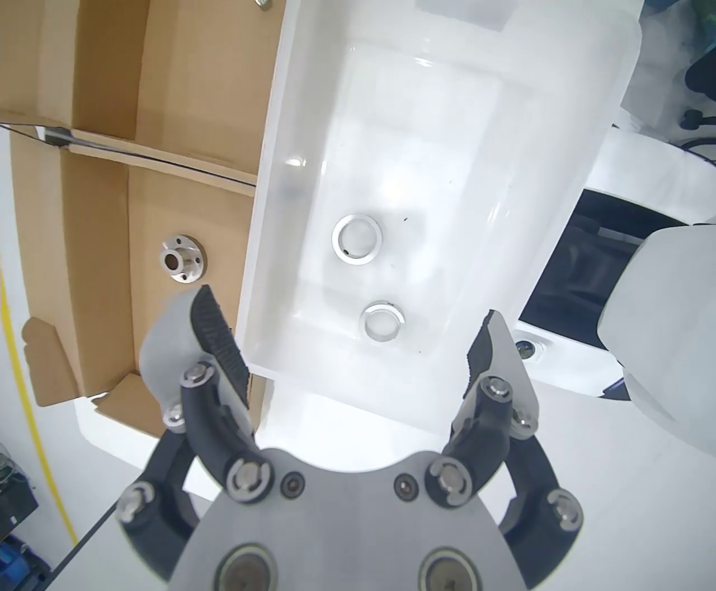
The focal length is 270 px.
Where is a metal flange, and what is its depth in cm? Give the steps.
Pixel: (183, 259)
Opposite edges: (167, 240), (201, 278)
Span in pixels = √((201 − 167)² + (278 − 240)²) = 51 px
Real span ≈ 5.7 cm
Depth = focal length × real span ÷ span in pixels = 270 × 5.7 ÷ 51 = 30.2 cm
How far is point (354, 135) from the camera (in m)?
0.244
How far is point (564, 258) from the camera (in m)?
0.630
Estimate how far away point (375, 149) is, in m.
0.245
